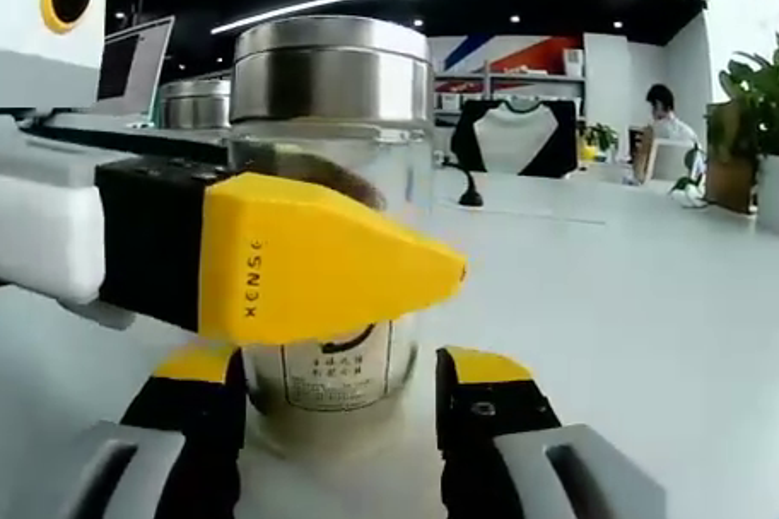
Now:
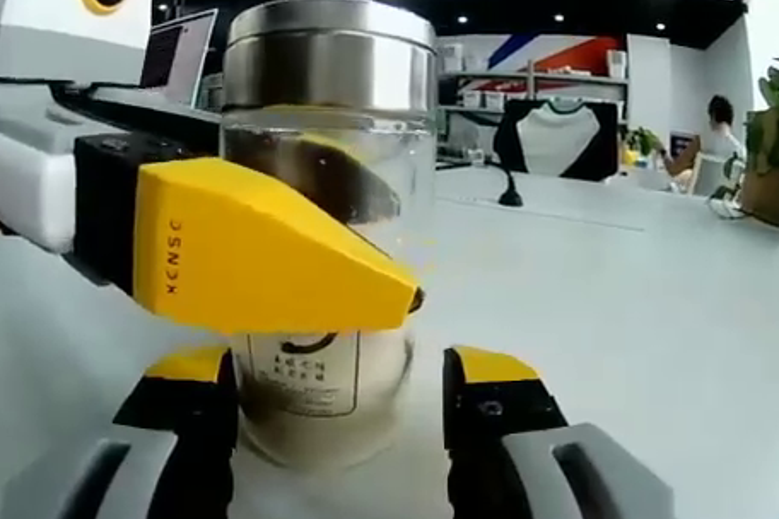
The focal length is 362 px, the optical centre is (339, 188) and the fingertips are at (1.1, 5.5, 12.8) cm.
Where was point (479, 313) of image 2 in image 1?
[456, 315]
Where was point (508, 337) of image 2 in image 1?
[491, 335]
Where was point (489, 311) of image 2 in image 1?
[464, 312]
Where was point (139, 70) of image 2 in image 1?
[95, 87]
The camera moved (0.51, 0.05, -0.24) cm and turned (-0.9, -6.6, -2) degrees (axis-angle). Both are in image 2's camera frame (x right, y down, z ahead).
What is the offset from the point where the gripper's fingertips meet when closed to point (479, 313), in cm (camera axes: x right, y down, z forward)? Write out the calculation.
In image 1: (456, 315)
Lens distortion: too large to triangulate
Estimated depth: about 18.4 cm
Right of the camera: about 7.8 cm
Down from the camera: about 7.0 cm
From the fingertips = (right, down, depth) - fingertips = (7.8, 7.0, 18.4) - (1.1, 5.5, 12.8) = (6.7, 1.5, 5.6) cm
Would closing now pinch that exact spot? no
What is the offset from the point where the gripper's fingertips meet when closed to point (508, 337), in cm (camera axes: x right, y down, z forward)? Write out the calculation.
In image 1: (491, 335)
Lens distortion: too large to triangulate
Estimated depth: about 15.7 cm
Right of the camera: about 8.5 cm
Down from the camera: about 7.5 cm
From the fingertips = (right, down, depth) - fingertips = (8.5, 7.5, 15.7) - (1.1, 5.5, 12.8) = (7.4, 2.0, 2.9) cm
Would closing now pinch that exact spot? no
